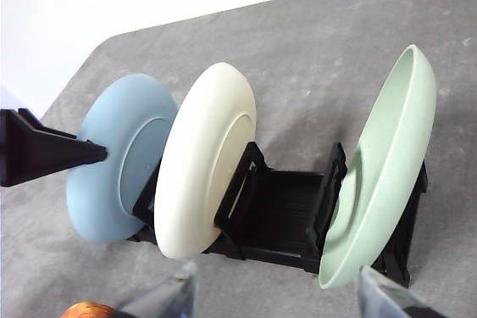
<question>To center the blue plate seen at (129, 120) on the gripper's axis, what sideways and vertical motion is required? Measure in centimeters. Just the number. Use signs: + is right and up.</question>
<answer>[-14.6, 1.1]</answer>
<question>Does the apple appear on the left or right relative to the tool tip?</question>
<answer>left</answer>
<question>Ignoring left-right and up-down, how far ahead of the fingers along the gripper's pointing direction is the apple? Measure in centimeters. Just the number.</question>
<answer>20.7</answer>
